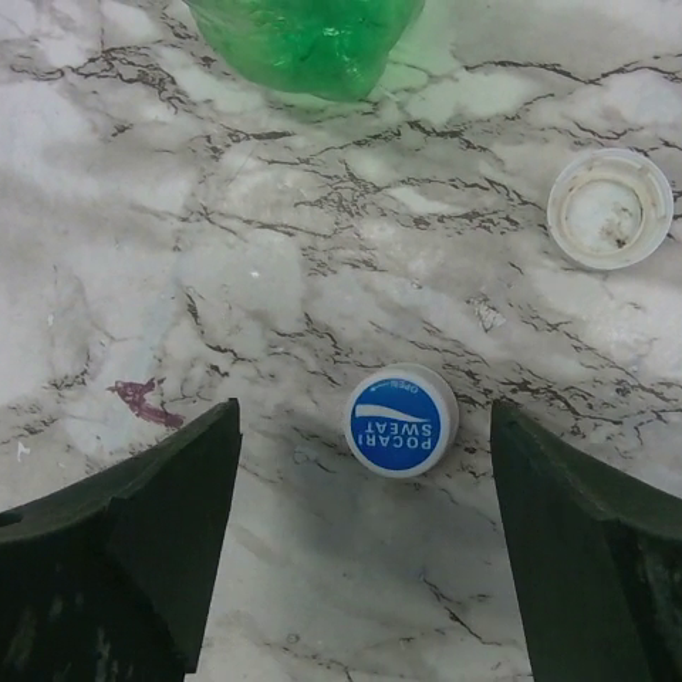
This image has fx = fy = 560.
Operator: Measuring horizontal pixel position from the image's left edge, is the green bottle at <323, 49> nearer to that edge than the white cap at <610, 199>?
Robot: Yes
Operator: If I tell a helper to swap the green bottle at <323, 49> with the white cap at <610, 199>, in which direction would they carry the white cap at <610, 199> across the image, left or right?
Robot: Left
